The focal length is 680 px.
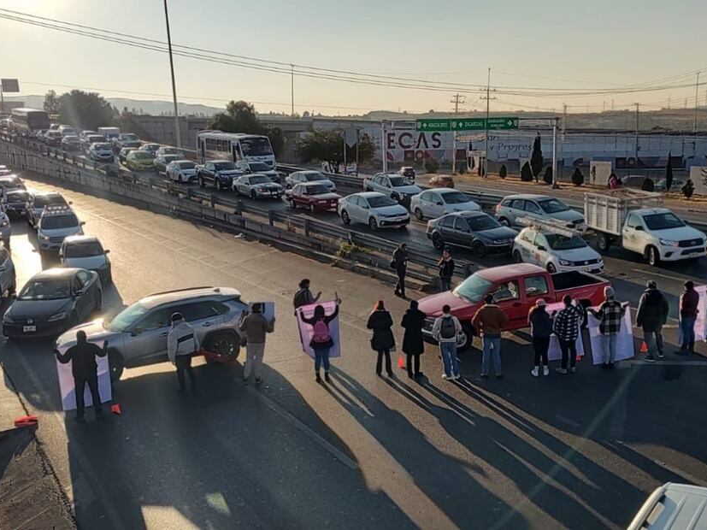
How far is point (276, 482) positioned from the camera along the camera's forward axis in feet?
29.7

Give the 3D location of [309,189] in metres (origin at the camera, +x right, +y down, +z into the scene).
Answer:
(-2.18, -3.80, 34.35)

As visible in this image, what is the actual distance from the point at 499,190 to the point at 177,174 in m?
23.2

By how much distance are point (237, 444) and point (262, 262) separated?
14.5 meters

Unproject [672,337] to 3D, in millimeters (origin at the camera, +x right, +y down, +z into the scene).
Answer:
(6941, 1573, 14536)

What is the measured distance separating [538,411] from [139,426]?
645 centimetres

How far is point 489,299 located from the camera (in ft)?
41.0

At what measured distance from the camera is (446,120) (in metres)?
54.2

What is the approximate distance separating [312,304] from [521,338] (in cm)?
467

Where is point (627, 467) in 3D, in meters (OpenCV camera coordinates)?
(3.67, 2.71, 8.98)

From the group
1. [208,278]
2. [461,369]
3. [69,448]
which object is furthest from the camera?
[208,278]

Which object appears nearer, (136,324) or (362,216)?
(136,324)

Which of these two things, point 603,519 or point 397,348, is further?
point 397,348

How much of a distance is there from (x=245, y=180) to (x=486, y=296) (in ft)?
91.7

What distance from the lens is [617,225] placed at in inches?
900

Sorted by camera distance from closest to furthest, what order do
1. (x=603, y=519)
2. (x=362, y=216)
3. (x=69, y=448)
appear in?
(x=603, y=519) < (x=69, y=448) < (x=362, y=216)

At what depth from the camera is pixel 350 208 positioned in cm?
3002

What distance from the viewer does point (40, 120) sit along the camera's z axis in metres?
81.4

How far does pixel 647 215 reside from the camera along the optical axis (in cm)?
2159

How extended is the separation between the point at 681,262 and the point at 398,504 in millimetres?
16570

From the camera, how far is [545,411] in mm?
10928

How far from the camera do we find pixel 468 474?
8.98m

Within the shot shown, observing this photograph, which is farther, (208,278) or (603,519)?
(208,278)
